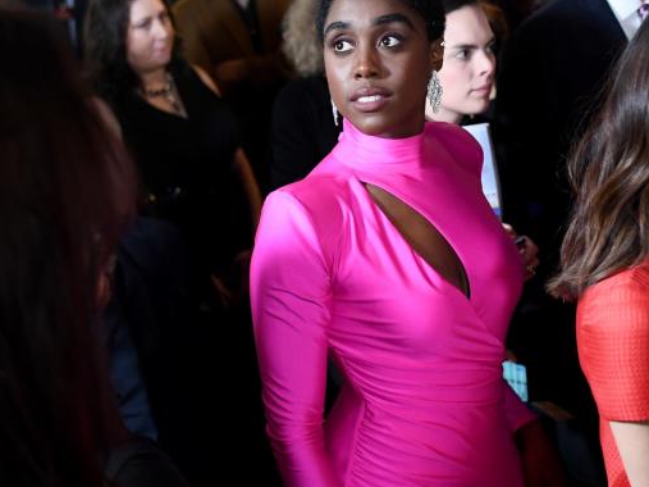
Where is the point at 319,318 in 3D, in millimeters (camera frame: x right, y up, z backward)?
(-7, -105, -1592)

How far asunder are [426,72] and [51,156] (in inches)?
43.4

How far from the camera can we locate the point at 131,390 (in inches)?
80.2

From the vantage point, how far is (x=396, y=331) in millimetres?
1660

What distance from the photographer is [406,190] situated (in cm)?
175

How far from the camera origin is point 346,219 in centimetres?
164

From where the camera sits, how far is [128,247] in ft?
6.97

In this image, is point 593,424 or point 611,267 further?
point 593,424

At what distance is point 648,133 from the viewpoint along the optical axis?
143cm

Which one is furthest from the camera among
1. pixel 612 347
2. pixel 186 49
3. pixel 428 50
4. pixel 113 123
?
pixel 186 49

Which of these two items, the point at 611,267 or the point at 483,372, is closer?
the point at 611,267

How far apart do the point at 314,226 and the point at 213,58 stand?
3.25m

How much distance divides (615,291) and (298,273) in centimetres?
46

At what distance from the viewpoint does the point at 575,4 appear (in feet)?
9.11

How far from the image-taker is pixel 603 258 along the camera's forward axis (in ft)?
4.55

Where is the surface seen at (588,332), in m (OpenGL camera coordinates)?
(0.31, -0.11, -1.33)

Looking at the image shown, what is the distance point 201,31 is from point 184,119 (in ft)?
4.24

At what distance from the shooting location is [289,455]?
1582 millimetres

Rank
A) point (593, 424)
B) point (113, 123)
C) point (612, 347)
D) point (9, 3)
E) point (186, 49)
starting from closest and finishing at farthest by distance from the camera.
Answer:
point (9, 3) < point (612, 347) < point (113, 123) < point (593, 424) < point (186, 49)

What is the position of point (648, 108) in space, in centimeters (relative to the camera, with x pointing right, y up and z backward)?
(41, 17, -144)

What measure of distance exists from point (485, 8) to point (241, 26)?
6.06 feet

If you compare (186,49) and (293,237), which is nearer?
(293,237)

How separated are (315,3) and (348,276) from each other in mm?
1912
